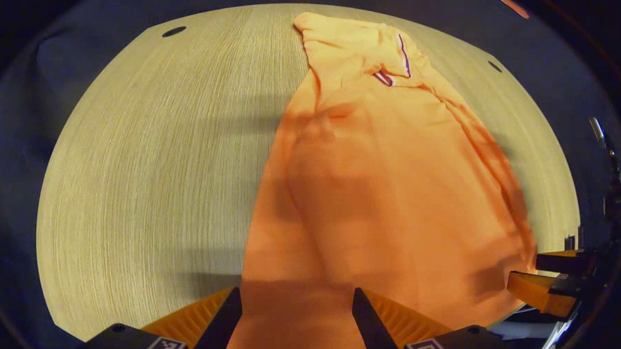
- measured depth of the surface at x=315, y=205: 18 cm
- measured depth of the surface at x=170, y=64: 25 cm
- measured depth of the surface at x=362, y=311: 12 cm
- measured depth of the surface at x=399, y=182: 20 cm
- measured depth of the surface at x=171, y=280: 14 cm
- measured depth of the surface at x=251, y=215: 18 cm
